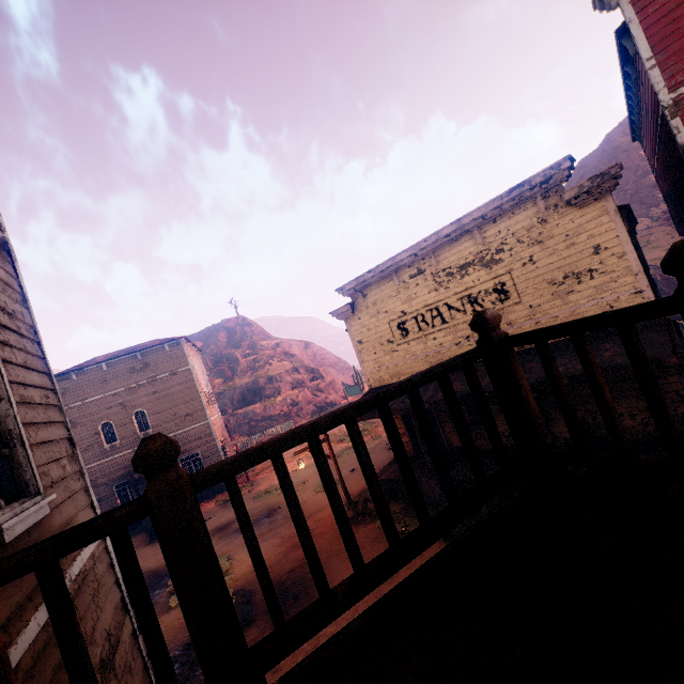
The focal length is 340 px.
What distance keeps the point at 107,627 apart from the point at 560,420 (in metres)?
11.7

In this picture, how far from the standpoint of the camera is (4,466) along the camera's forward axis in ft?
9.73

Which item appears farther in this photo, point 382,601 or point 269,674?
point 269,674

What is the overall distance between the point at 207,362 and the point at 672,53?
207ft

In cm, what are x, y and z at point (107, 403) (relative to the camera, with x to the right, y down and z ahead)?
(-1535, 402, 2238)

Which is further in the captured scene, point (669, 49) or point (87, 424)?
point (87, 424)

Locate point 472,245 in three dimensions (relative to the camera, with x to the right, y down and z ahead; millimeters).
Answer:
(4310, -3184, 11258)

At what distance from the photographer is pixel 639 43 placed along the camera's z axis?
7973 millimetres

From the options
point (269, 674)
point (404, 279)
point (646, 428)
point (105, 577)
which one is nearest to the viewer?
point (105, 577)

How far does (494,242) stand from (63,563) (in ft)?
38.9

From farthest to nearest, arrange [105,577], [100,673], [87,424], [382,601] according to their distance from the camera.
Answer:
1. [87,424]
2. [105,577]
3. [100,673]
4. [382,601]

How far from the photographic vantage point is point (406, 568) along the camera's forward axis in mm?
9398

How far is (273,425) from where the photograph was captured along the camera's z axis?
40.8 m

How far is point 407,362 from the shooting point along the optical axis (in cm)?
1387

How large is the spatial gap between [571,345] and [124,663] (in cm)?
1099

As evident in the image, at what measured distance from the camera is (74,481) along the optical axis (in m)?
4.02

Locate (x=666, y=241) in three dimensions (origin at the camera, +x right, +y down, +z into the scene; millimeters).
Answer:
(28246, -8795, 29781)

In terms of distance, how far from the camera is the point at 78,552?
11.4ft

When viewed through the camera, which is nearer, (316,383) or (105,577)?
(105,577)

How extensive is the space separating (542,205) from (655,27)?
4.08 metres

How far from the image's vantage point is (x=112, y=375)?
2267 cm

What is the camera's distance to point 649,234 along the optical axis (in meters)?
32.4

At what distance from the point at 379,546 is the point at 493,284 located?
29.9ft
